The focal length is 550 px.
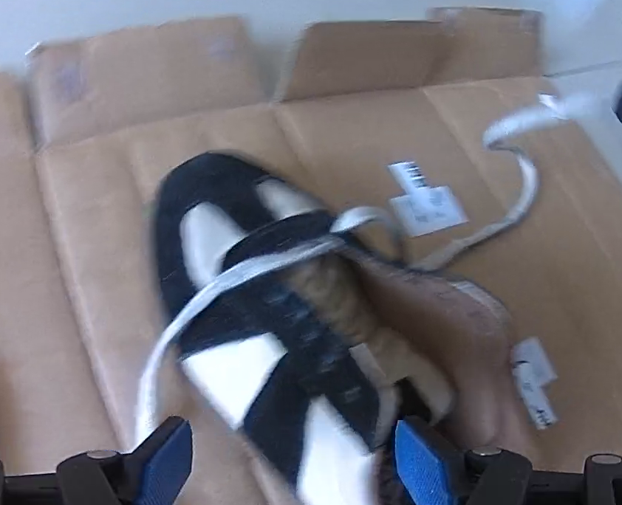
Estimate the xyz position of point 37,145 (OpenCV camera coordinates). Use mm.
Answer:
(-160, -66, 292)

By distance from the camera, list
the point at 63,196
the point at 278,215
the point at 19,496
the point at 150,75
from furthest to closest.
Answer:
the point at 150,75 > the point at 63,196 > the point at 278,215 > the point at 19,496

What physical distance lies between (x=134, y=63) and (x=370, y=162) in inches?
6.44

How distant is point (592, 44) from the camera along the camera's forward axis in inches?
22.95

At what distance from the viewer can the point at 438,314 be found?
0.209 meters

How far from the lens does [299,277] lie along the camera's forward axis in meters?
0.218

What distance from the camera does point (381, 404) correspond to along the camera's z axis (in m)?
0.174

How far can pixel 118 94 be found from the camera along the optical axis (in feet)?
1.021

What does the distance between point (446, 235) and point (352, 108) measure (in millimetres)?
112

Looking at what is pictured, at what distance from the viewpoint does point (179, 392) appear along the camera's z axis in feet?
0.817

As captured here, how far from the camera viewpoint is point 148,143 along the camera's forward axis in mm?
313

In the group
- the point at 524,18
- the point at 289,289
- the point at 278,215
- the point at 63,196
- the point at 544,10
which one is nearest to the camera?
the point at 289,289

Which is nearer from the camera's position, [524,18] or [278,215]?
[278,215]

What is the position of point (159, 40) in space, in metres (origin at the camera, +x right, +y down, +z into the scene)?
(-0.094, -0.136, 0.320)

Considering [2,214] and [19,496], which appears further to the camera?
[2,214]

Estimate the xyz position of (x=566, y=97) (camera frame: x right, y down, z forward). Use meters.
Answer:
(0.252, -0.157, 0.486)

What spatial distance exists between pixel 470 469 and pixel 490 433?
12.5cm

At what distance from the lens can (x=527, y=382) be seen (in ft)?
1.005

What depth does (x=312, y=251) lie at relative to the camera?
22.5 cm

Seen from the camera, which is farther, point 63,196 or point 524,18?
point 524,18

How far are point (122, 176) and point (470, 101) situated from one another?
0.277 metres

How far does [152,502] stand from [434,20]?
1.287 feet

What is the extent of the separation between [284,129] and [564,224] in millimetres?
219
